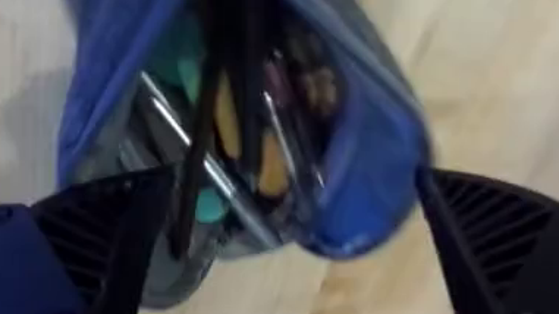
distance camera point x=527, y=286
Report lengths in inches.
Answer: Its depth is about 4.7 inches.
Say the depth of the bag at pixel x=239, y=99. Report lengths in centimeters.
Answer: Approximately 23.8 centimeters.
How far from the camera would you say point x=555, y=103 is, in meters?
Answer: Close to 0.349 meters.
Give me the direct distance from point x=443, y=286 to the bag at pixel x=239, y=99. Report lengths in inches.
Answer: Estimated: 11.0 inches.
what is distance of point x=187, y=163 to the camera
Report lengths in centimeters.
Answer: Approximately 25.1 centimeters.
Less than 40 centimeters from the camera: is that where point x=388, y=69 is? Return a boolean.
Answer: true
